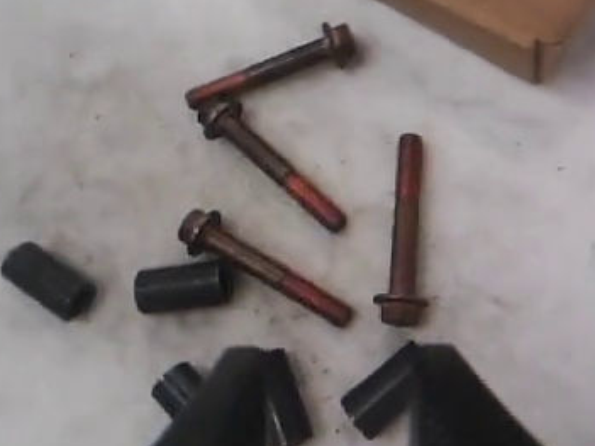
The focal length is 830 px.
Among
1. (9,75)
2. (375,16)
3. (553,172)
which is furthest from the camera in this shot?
(9,75)

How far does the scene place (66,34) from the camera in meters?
0.376

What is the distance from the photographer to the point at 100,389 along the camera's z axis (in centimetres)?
33.5

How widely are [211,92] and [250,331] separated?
99mm

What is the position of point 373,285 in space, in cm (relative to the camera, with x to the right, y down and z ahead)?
(2.9, 2.4, 31.7)

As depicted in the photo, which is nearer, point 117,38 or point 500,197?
point 500,197

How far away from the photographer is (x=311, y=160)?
334mm

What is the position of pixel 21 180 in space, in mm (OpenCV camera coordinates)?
(-119, -19, 365)

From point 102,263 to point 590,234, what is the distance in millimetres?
193

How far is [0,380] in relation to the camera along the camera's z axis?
0.346 metres

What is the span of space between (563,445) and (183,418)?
8.96 inches

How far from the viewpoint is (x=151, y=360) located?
0.332m

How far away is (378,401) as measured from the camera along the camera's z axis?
0.294m

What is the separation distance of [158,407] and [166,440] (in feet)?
0.809

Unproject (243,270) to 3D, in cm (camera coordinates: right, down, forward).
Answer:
(-2.1, 1.8, 32.3)

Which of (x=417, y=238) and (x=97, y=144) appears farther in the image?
(x=97, y=144)

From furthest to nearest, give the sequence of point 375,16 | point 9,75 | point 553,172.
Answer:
point 9,75
point 375,16
point 553,172

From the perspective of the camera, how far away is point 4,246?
36.0 cm

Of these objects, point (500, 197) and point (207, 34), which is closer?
point (500, 197)

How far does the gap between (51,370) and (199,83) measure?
5.15 inches

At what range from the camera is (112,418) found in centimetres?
33.1

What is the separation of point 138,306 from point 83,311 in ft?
0.107

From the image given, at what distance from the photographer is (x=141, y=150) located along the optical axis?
0.354 m
